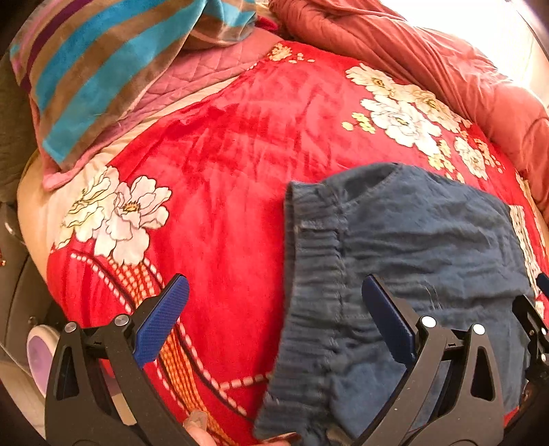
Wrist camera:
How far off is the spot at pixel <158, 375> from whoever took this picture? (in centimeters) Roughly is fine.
11 cm.
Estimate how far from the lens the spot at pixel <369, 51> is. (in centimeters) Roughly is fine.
40 cm.
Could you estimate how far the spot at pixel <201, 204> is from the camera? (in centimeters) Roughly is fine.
18 cm.
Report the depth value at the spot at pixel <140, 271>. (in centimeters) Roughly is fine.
14 cm.
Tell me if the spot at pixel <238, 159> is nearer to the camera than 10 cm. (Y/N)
N.
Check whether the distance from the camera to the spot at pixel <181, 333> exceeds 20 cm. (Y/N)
N.
